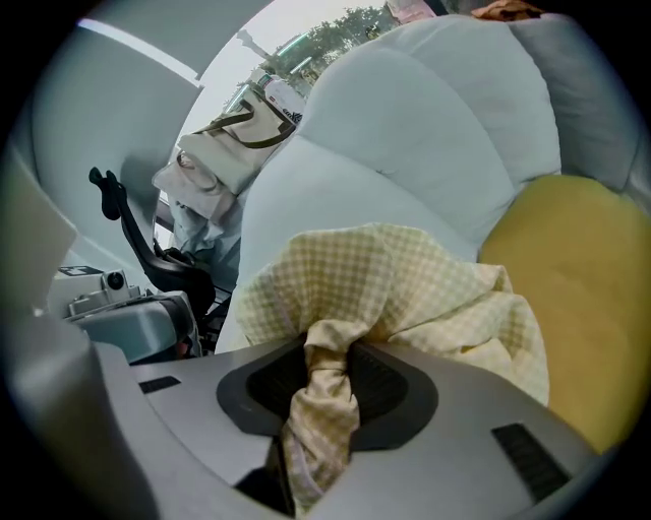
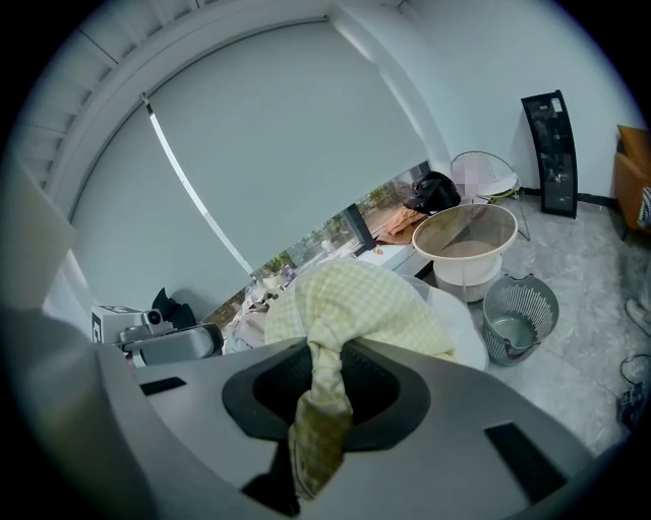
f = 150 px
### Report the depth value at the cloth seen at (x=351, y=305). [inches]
4.1 inches.

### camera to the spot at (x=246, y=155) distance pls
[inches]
31.0 inches.

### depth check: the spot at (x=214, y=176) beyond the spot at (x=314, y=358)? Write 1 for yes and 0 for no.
1

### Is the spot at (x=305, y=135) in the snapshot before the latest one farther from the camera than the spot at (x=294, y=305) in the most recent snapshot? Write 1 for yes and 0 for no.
1

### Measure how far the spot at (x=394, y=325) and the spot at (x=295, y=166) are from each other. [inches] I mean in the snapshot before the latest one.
9.0 inches.

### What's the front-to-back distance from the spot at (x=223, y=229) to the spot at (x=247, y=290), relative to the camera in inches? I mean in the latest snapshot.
21.4 inches.

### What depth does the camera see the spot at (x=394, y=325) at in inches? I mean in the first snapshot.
3.6 inches.

